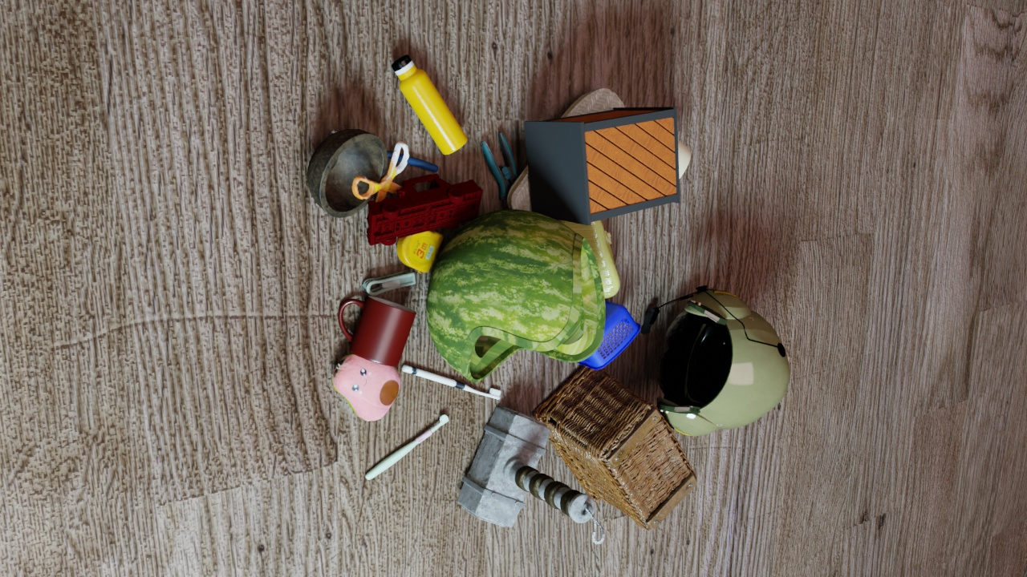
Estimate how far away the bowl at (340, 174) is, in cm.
97.8
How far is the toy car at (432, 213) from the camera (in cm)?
104.1
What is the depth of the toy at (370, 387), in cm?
106.9
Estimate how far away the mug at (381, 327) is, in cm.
105.4
